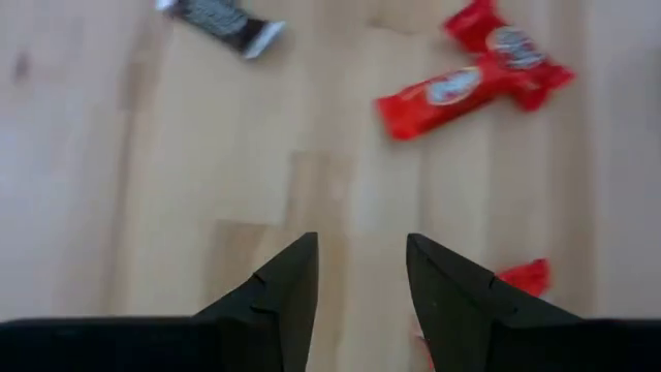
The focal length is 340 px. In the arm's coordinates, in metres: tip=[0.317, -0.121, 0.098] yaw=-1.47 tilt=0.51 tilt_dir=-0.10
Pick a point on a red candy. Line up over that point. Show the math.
Red candy: pixel (444, 97)
Where the gripper would land: (332, 243)
Gap right in the image ≈ 0.067 m
Gap up in the image ≈ 0.089 m
Image right, in the arm's axes = (cos(yaw), sin(yaw)) = (cos(-1.47), sin(-1.47)) = (0.101, -0.995)
Image up, in the arm's axes = (-sin(yaw), cos(yaw)) = (0.995, 0.101)
Move = gap right × image right + gap up × image up = 0.067 × (0.101, -0.995) + 0.089 × (0.995, 0.101) = (0.095, -0.058) m
Target = tip + move = (0.317, -0.121) + (0.095, -0.058) = (0.412, -0.179) m
Distance to move = √(0.095² + (-0.058)²) = 0.111 m
Lined up before moving (within 0.02 m)? 0.111 ≥ 0.02, so no
